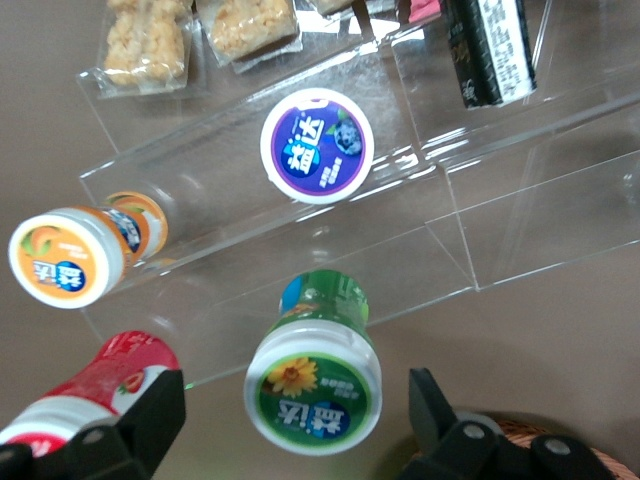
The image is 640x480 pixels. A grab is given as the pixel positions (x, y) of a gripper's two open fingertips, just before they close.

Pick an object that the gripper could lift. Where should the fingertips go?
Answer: [[572, 100], [579, 133]]

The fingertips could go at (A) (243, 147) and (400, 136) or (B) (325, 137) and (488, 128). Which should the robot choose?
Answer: A

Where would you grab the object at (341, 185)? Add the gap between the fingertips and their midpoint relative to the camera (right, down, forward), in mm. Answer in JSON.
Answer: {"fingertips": [[285, 80], [354, 208]], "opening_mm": 79, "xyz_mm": [-2, -52, 213]}

